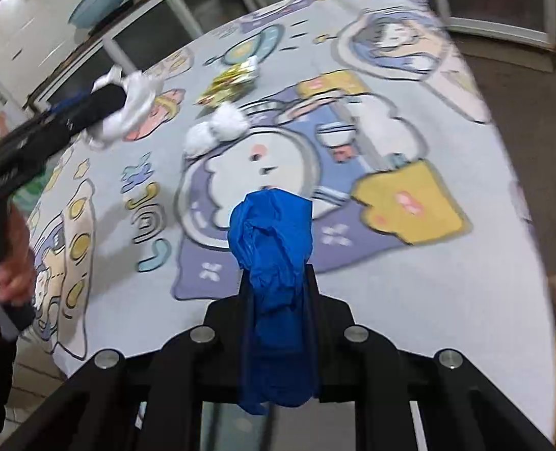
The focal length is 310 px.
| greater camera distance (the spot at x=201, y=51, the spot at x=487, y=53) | spot at x=487, y=53 |
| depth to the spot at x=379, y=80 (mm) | 305 |
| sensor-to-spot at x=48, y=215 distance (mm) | 498 |
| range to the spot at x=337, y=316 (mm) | 94 |
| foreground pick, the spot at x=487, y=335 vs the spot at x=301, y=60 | spot at x=487, y=335 |
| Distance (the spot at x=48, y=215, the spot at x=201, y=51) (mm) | 493 |
